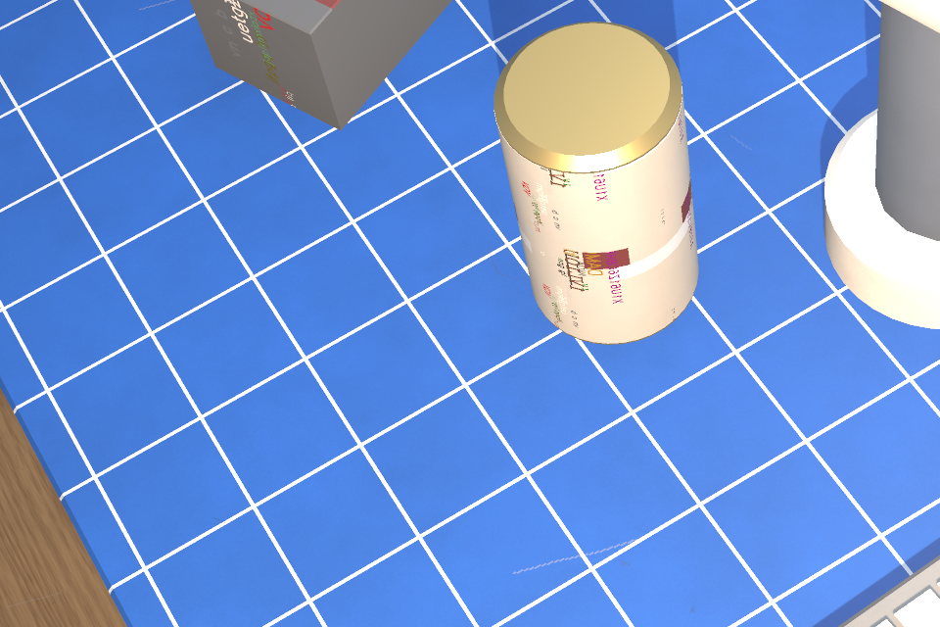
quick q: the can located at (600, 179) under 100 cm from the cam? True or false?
True.

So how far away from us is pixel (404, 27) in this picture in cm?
90.5 cm.

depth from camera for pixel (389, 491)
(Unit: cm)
80.5 cm.

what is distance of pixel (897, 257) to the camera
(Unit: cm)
78.8 cm.

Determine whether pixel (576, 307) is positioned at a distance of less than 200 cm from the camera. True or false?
True.

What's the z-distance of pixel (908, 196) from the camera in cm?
77.5 cm.

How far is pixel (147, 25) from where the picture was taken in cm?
94.7 cm.

